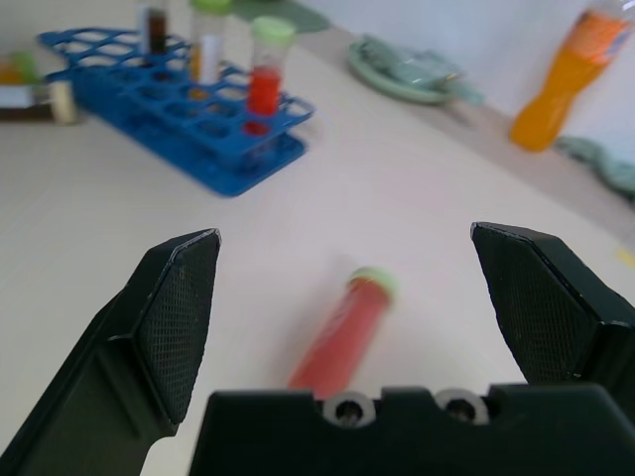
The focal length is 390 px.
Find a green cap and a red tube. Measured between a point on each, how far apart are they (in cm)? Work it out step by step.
Green cap: at (272, 30), depth ≈ 30.8 cm
Red tube: at (327, 367), depth ≈ 22.2 cm
Gap across the image ≈ 24.3 cm
Depth gap = 30.8 - 22.2 = 8.6 cm
Straight-line distance = √(gap across the image² + depth gap²) = √(24.3² + 8.6²) = 25.8 cm
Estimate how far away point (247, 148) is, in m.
0.324
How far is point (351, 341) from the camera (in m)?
0.236
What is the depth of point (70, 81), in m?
0.374
